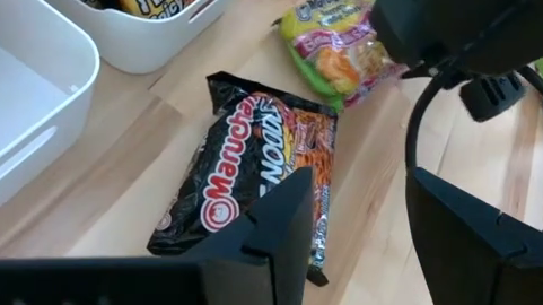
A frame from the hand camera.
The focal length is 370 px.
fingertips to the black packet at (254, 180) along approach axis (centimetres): 11.6
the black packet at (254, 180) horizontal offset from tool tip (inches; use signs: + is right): -2.3
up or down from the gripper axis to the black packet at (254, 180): down
